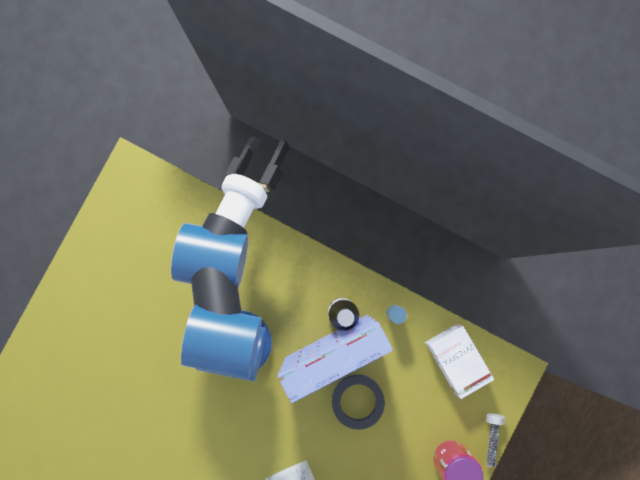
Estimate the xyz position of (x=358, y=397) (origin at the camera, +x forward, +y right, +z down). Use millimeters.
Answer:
(1441, 82, 335)

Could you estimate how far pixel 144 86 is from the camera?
2.349m

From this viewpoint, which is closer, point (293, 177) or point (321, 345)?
point (321, 345)

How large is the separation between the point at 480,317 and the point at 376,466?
992mm

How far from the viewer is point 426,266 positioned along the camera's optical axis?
7.588 feet

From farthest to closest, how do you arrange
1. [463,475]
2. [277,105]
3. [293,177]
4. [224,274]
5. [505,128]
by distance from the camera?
[293,177] → [277,105] → [463,475] → [224,274] → [505,128]

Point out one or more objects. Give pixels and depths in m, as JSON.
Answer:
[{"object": "box", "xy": [459, 361], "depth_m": 1.383}]

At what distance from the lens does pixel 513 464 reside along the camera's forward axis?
214.1cm

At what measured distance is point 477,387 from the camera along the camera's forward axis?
1.380 meters

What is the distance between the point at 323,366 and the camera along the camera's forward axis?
1.168 metres

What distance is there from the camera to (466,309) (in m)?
2.304

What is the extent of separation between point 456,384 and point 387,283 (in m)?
0.253

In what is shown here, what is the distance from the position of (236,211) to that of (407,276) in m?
1.194

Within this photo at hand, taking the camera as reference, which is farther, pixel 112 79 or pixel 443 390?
pixel 112 79

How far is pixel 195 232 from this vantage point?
1186 mm

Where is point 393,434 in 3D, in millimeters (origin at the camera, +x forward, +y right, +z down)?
(1437, 156, 413)

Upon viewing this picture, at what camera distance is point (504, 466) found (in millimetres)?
2201

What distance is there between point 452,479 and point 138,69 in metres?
1.732
